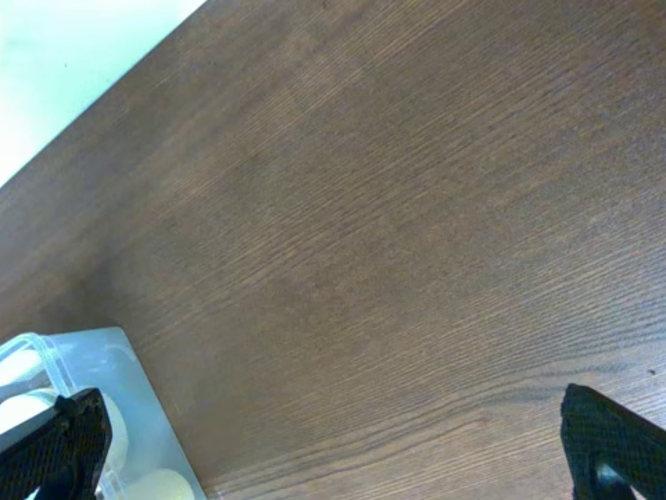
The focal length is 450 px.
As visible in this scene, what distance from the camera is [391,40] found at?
347 mm

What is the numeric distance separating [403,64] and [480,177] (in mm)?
105

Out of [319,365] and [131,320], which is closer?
[319,365]

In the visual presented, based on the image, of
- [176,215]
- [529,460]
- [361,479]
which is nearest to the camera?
[529,460]

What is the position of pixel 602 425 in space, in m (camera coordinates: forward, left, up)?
(0.078, -0.047, -0.030)

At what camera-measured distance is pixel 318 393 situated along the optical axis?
37.4 centimetres

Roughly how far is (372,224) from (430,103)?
10.1 centimetres

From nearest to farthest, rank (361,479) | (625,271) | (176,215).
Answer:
(625,271), (361,479), (176,215)

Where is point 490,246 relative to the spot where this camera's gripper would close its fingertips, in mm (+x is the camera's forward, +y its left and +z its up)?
(231, -115, 37)

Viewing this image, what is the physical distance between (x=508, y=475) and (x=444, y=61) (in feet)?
1.00

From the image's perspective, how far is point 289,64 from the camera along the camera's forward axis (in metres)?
0.38

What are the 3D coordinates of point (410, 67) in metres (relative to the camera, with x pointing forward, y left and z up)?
(0.343, -0.059, 0.139)

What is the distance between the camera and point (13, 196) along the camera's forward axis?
0.50m

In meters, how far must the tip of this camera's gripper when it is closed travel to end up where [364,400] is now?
0.28

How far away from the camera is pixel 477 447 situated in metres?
0.33

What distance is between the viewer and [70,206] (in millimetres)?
467

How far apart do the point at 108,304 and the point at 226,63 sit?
26.4 cm

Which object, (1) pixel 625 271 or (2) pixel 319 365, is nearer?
(1) pixel 625 271

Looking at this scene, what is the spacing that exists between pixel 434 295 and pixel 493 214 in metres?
0.07

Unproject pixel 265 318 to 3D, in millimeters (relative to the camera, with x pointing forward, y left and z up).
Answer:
(390, 58, -59)

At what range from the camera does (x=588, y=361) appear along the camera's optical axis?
1.003 feet

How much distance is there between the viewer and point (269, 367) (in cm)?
38.9

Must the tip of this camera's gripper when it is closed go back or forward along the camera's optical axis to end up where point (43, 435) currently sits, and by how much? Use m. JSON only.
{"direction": "back", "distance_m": 0.018}

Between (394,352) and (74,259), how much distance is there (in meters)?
0.35

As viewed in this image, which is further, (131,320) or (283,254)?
(131,320)

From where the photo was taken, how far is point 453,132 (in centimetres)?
33.3

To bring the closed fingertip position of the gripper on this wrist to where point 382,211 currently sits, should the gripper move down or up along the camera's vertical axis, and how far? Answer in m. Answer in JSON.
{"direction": "up", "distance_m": 0.064}
